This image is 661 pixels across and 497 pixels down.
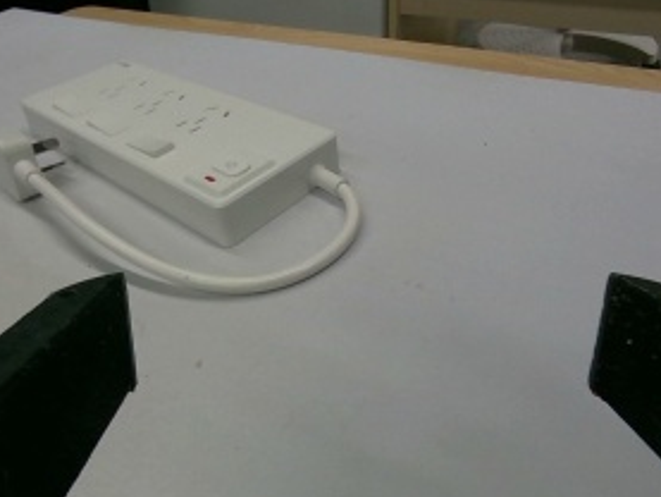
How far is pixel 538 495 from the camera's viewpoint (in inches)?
5.97

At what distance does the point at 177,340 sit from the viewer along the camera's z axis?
20.5cm

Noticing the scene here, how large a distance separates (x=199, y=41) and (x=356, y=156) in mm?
265

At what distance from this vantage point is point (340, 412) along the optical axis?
0.580ft

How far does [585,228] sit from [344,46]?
0.336 m

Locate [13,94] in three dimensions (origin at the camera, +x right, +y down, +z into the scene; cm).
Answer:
(-26.1, -12.7, 41.9)

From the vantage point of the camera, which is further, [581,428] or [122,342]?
[581,428]

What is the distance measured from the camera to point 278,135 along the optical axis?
0.923ft

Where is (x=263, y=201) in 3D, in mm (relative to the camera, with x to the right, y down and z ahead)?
(-33, -23, 255)

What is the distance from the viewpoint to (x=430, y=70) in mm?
396

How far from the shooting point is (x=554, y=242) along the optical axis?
239mm

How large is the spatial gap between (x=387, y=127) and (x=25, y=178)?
8.32 inches

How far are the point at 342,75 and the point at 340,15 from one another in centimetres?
122.4

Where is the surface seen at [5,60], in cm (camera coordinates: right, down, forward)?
(-30.9, -17.9, 48.5)

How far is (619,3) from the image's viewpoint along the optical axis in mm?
1210

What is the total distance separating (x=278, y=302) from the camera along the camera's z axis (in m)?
0.219

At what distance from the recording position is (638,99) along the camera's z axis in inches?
13.43

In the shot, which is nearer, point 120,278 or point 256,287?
point 120,278

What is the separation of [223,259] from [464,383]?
122 millimetres

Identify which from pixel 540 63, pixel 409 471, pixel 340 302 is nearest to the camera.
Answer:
pixel 409 471

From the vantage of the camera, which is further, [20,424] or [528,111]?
[528,111]

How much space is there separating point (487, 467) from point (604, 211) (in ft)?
0.500

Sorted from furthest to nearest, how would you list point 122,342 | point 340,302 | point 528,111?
1. point 528,111
2. point 340,302
3. point 122,342
